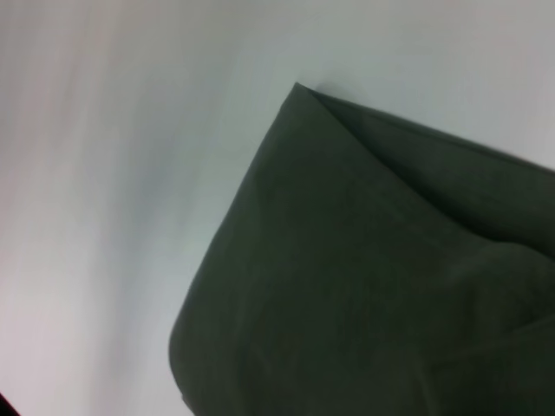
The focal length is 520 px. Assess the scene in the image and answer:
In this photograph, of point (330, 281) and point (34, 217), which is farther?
point (34, 217)

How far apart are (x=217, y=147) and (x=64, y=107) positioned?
0.238 metres

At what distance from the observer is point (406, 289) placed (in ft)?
0.916

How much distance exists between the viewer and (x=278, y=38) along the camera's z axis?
37.5cm

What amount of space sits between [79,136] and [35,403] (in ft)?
0.861

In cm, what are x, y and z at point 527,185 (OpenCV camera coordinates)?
(11.6, -1.1, 25.2)

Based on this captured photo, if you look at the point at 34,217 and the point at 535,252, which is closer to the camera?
the point at 535,252

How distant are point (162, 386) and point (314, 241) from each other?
0.180 meters

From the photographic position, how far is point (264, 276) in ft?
1.111

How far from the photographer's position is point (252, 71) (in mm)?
386

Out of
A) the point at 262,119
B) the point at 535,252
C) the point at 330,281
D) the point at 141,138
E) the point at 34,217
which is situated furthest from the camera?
the point at 34,217

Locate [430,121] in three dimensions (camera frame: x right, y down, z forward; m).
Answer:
(0.083, -0.049, 0.296)

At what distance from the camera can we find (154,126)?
1.478 feet

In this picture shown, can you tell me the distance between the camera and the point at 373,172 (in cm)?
30.4

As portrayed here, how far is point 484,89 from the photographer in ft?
0.919

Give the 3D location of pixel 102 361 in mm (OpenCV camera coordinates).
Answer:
(-154, 130, 453)

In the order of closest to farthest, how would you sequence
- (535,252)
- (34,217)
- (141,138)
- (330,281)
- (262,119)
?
(535,252) → (330,281) → (262,119) → (141,138) → (34,217)

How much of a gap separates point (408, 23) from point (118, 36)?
0.992ft

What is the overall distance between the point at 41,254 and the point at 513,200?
18.06 inches

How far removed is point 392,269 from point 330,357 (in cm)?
6.3

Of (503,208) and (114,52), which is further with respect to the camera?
(114,52)

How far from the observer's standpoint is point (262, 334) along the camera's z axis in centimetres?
33.3

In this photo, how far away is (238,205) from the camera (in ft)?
1.200
